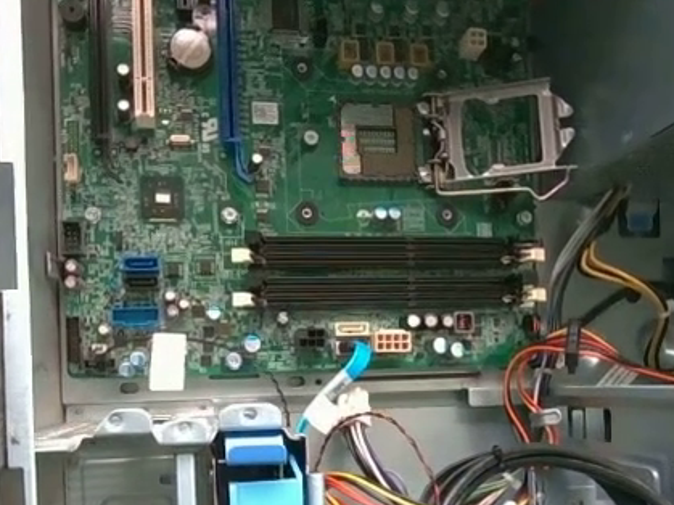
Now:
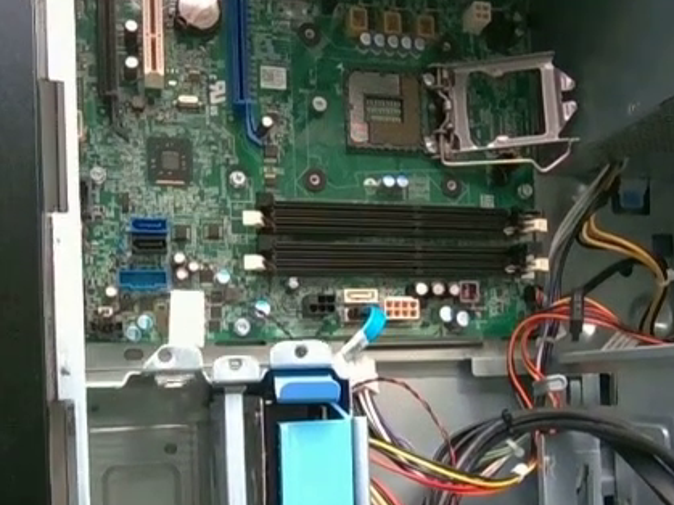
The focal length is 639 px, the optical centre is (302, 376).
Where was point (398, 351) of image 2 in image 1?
[393, 381]
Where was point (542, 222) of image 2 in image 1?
[539, 251]
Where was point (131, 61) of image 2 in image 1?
[122, 104]
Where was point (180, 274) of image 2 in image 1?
[171, 311]
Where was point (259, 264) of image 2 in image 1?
[248, 301]
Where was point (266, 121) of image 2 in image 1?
[256, 158]
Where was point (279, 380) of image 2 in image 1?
[229, 441]
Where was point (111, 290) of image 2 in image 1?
[104, 328]
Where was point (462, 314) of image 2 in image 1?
[457, 345]
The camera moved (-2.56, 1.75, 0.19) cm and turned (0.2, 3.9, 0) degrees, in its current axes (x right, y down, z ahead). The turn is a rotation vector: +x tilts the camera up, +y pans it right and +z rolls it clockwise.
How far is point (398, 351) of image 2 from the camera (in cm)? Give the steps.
Match in image 1: (393, 381)
Lens distortion: small
With the camera's turn undone = (393, 381) rotated by (-0.2, -3.9, 0) degrees = (349, 383)
Parallax in x = 349 − 398 = -49 px
Pixels from centre = 349 − 302 = 47 px
Depth = (focal length × move right − pixels from centre × move ahead) / parallax = (639 × (-2.56) − 47 × 0.19) / (-49) = (-1635.84 − 8.93) / (-49) = -1644.77 / (-49) = 33.6 cm
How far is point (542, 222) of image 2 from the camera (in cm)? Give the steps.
Match in image 1: (539, 251)
Lens distortion: small
With the camera's turn undone = (539, 251) rotated by (-0.2, -3.9, 0) degrees = (491, 256)
Parallax in x = 491 − 542 = -51 px
Pixels from centre = 491 − 302 = 189 px
Depth = (focal length × move right − pixels from centre × move ahead) / parallax = (639 × (-2.56) − 189 × 0.19) / (-51) = (-1635.84 − 35.91) / (-51) = -1671.75 / (-51) = 32.8 cm
